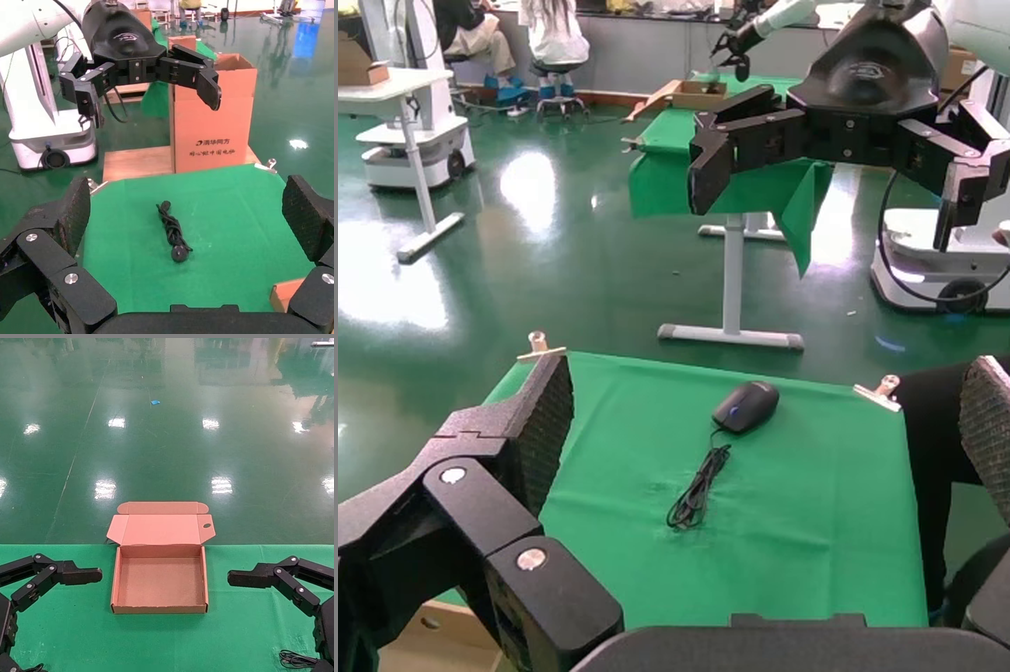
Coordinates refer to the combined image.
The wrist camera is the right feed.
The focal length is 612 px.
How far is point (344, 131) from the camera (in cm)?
426.8
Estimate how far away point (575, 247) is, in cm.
287.3
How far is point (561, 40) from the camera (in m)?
4.583
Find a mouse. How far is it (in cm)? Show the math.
Pixel: (747, 405)
Opposite edges: (731, 391), (763, 423)
Apparent size = √((763 − 731)² + (423 − 391)²) = 45 px
Real size ≈ 6.2 cm
Depth = focal length × real size ÷ apparent size = 612 × 6.2 ÷ 45 = 84.3 cm
